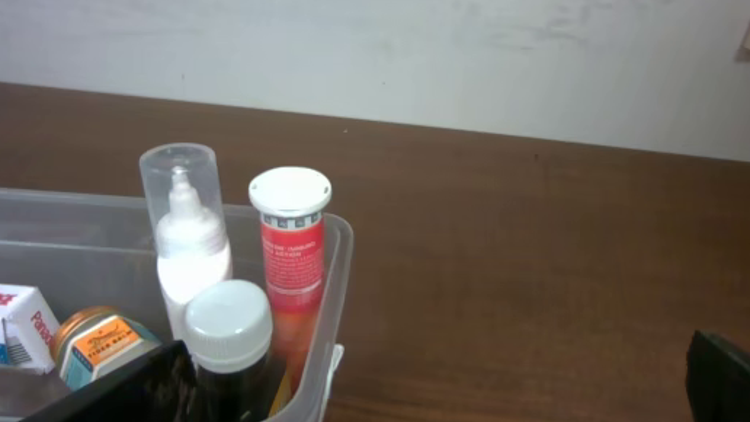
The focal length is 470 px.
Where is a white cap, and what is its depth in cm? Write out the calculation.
Location: (227, 317)
Edge pixels: (218, 282), (236, 371)
Size in the image = √((236 - 218)² + (371 - 282)²) = 91 px
True size ≈ 3.4 cm
Depth = focal length · true size / size in the image = 470 · 3.4 / 91 = 17.6 cm
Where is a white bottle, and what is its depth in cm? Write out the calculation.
Location: (195, 258)
Edge pixels: (158, 254), (229, 251)
Size in the image = √((229 - 158)² + (254 - 251)²) = 71 px
True size ≈ 3.0 cm
Depth = focal length · true size / size in the image = 470 · 3.0 / 71 = 19.9 cm
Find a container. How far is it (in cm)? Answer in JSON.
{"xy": [66, 243], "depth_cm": 25.9}
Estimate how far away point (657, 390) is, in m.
0.297
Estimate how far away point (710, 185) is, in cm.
55.1
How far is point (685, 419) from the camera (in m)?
0.086
